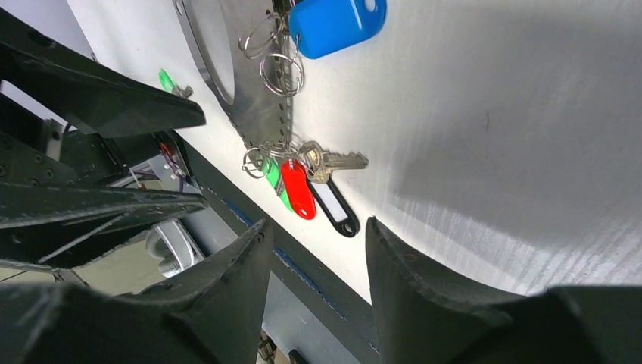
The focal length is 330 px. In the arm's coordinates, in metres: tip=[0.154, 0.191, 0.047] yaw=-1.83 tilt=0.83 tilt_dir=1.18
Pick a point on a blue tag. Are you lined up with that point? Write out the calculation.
Blue tag: pixel (333, 24)
Spot straight below the gripper: (368, 187)
Offset right in the picture: about -0.021 m
Offset up in the picture: about 0.075 m
Picture right, in the arm's axes = (cos(yaw), sin(yaw)) = (cos(-1.83), sin(-1.83)) = (-0.256, -0.967)
Picture up, in the arm's axes = (-sin(yaw), cos(yaw)) = (0.967, -0.256)
Move = offset right * picture right + offset up * picture up = -0.021 * (-0.256, -0.967) + 0.075 * (0.967, -0.256) = (0.078, 0.001) m
New position = tip + move = (0.154, 0.191) + (0.078, 0.001) = (0.232, 0.192) m
Distance to move = sqrt(0.078^2 + 0.001^2) = 0.078 m
Lined up (within 0.02 m)? 0.078 >= 0.02, so no
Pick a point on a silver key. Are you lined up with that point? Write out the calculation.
Silver key: pixel (326, 162)
Spot straight below the gripper: (368, 187)
Offset right in the picture: about -0.028 m
Offset up in the picture: about 0.001 m
Picture right, in the arm's axes = (cos(yaw), sin(yaw)) = (cos(-1.83), sin(-1.83)) = (-0.256, -0.967)
Picture up, in the arm's axes = (-sin(yaw), cos(yaw)) = (0.967, -0.256)
Move = offset right * picture right + offset up * picture up = -0.028 * (-0.256, -0.967) + 0.001 * (0.967, -0.256) = (0.008, 0.027) m
New position = tip + move = (0.154, 0.191) + (0.008, 0.027) = (0.162, 0.218) m
Distance to move = sqrt(0.008^2 + 0.027^2) = 0.028 m
Lined up (within 0.02 m)? 0.028 >= 0.02, so no
